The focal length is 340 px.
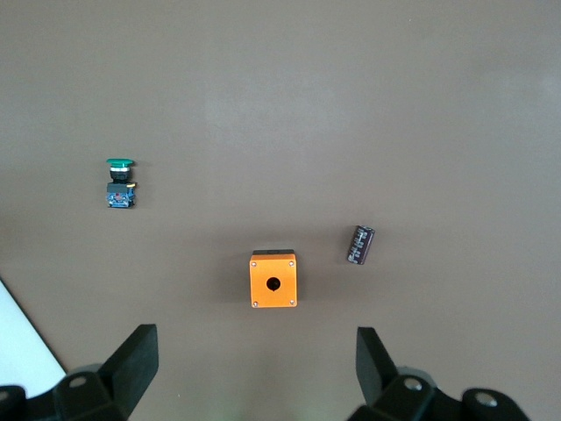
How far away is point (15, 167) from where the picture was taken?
1.847 ft

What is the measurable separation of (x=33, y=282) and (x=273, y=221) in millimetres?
440

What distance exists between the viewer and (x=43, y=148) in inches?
21.99

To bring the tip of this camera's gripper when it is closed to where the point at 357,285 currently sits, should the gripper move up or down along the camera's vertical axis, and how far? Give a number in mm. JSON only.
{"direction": "down", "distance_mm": 70}

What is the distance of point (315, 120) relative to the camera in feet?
1.813

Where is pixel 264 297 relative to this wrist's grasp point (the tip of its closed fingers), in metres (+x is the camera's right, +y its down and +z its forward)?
(-0.018, 0.076, 0.372)

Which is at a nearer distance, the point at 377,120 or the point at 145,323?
the point at 377,120

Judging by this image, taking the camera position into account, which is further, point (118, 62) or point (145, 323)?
point (145, 323)

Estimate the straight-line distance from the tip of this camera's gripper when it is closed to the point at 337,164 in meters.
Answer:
0.435

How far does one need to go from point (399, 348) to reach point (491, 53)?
1.718 feet

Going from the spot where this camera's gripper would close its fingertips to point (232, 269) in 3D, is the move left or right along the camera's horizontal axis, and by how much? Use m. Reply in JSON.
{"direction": "left", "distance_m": 0.076}

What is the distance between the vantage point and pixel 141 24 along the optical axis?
1.734ft

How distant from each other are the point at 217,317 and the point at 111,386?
20.17 inches

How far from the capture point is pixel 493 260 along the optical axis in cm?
59.0

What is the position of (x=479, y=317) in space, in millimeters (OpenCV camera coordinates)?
(356, 190, 606)

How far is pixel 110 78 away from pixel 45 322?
44.5 centimetres

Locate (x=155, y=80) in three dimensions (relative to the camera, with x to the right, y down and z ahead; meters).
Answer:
(-0.204, -0.212, 0.542)

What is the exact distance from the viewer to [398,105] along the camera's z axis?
549mm

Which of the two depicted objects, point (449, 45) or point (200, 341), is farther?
point (200, 341)

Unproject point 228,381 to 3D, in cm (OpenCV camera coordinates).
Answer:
(-10.1, 31.4, 62.5)

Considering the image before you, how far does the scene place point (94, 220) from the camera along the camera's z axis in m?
0.578

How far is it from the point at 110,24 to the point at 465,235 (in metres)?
0.677

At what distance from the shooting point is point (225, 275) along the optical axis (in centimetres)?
59.3

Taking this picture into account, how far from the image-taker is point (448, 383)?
2.057 feet

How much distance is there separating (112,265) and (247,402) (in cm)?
35.3
